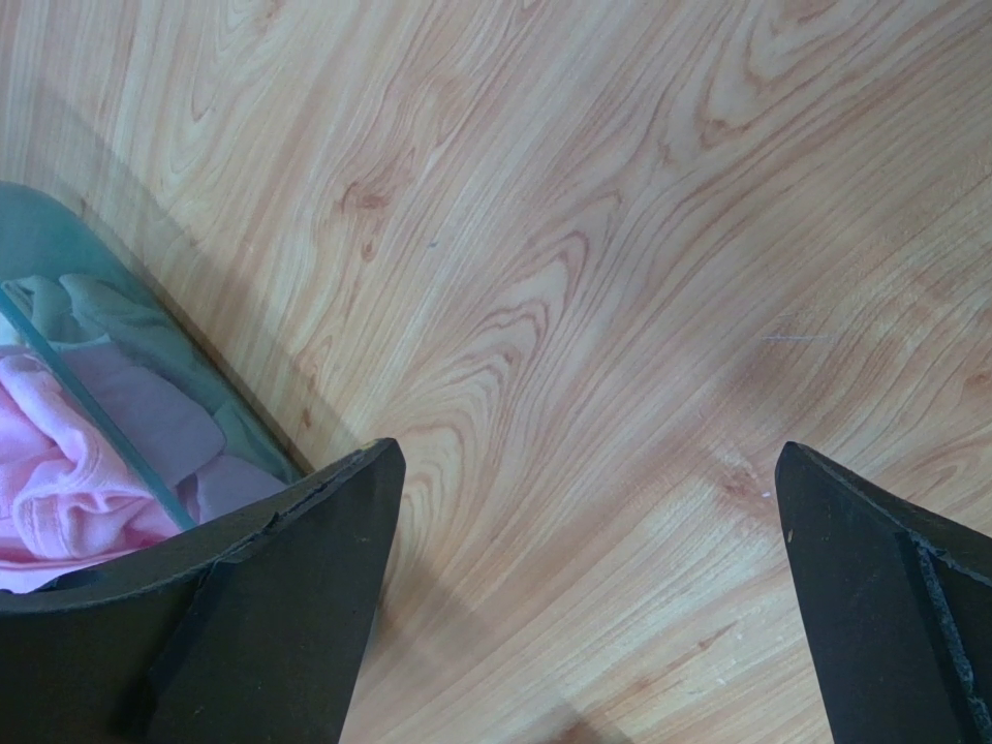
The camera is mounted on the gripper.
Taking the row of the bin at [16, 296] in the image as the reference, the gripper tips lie below it.
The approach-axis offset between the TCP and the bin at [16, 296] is 11 cm.
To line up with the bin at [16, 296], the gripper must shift left.
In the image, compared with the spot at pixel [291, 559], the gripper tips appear higher.
